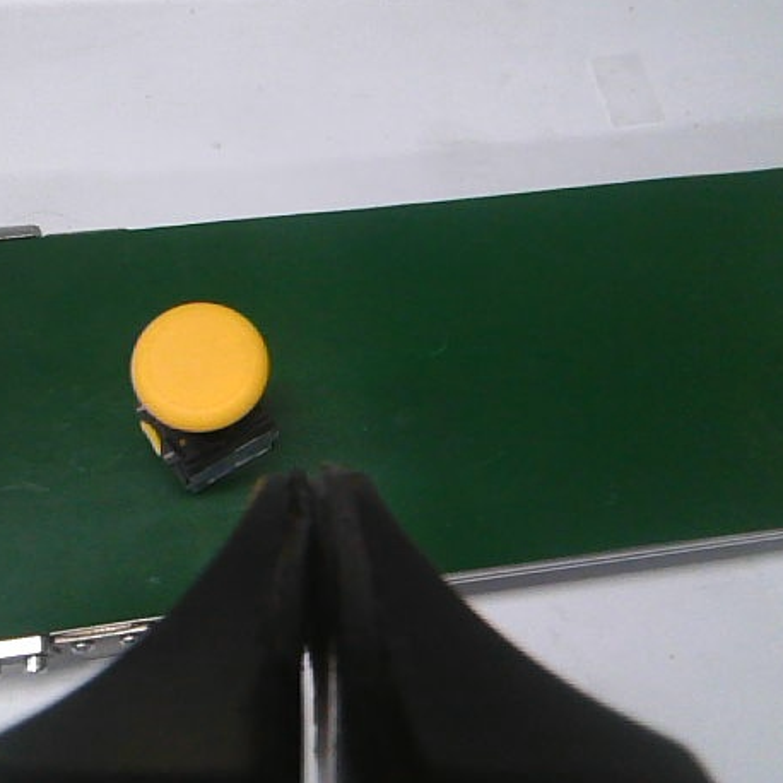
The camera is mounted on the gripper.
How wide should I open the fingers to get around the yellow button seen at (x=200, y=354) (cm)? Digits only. 4.0
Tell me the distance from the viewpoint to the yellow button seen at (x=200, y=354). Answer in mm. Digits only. 248
